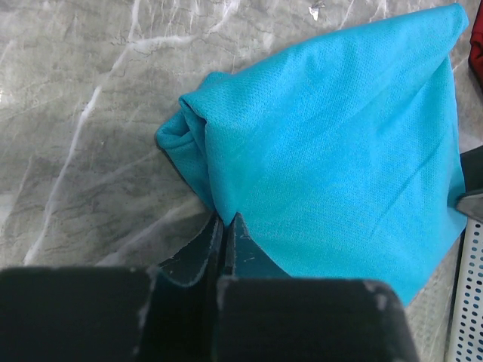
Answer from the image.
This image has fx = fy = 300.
Q1. Check the distance from my fingertips to the teal cloth near column 327, row 142. [cm] Don't use digits.
A1. seven centimetres

